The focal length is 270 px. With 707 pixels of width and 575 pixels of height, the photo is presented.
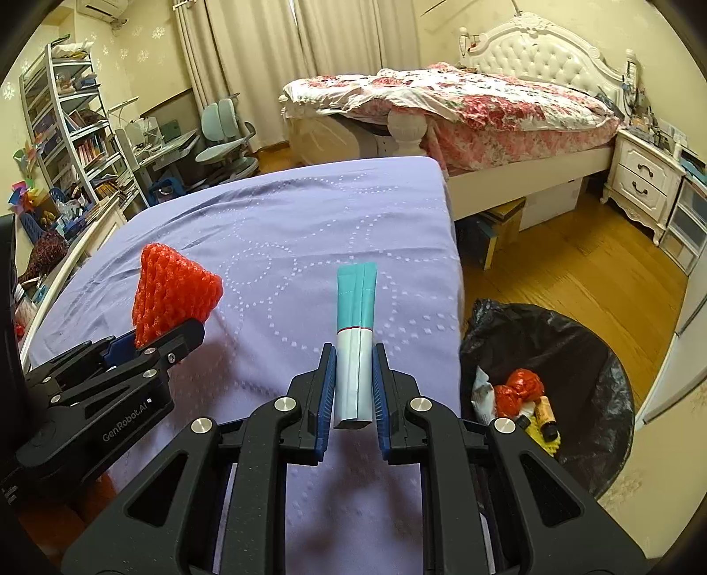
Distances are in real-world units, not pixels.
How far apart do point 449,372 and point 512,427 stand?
0.285ft

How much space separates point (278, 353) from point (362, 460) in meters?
0.093

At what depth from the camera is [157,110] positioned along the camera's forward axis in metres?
1.749

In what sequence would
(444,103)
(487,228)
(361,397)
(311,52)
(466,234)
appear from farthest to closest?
(311,52)
(466,234)
(487,228)
(444,103)
(361,397)

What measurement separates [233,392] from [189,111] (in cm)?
297.2

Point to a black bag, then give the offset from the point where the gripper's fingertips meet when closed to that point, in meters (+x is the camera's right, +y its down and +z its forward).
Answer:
(575,336), offset (0.297, 0.033, 0.146)

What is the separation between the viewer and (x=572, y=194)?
1.077 m

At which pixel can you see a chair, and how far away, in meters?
(226, 133), 1.962 meters

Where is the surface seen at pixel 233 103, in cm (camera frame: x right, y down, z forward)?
(-104.9, -157.9, 180.8)

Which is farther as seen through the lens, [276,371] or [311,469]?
[276,371]

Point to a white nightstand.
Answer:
(641, 177)

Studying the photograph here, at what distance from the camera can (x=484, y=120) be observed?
0.573 metres

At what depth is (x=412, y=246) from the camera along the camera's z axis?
23.1cm

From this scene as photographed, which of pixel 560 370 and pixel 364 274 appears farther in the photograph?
pixel 560 370

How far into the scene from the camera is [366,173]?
359 millimetres

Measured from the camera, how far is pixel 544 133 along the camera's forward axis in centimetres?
70.4

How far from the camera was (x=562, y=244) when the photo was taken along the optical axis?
1.007 metres

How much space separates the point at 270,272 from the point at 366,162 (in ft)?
0.818

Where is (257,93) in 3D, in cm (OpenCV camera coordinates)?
(-96.5, -189.8, 208.5)

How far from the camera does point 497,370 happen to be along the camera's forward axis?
12.10 inches
